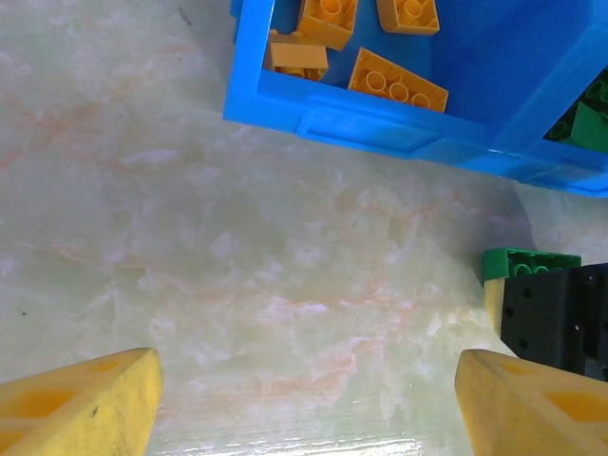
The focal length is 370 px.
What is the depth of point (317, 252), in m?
0.224
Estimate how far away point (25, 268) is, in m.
0.179
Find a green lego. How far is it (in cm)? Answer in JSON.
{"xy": [503, 263], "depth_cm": 23.9}
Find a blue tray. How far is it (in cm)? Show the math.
Position in the image: (514, 61)
Opposite edges: (226, 98), (576, 98)
Apparent span = 576 − 226 = 350 px
Physical span ≈ 16.9 cm
Distance from the camera = focal length × physical span ÷ apparent span = 370 × 16.9 ÷ 350 = 17.9 cm
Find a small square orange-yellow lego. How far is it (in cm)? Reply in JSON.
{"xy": [294, 54], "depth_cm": 20.0}
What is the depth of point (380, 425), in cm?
22.0
